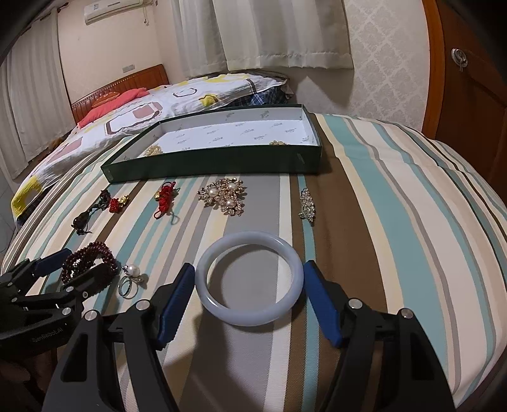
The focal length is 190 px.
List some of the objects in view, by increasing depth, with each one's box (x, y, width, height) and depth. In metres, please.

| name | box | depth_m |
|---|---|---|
| silver pearl ring | [118, 265, 26, 34] | 0.126 |
| silver rhinestone brooch | [299, 188, 16, 36] | 0.163 |
| silver rhinestone brooch | [197, 178, 48, 38] | 0.188 |
| red cord bracelet | [154, 181, 22, 38] | 0.197 |
| green rectangular box | [101, 105, 221, 78] | 0.284 |
| red pillow | [78, 87, 72, 42] | 1.390 |

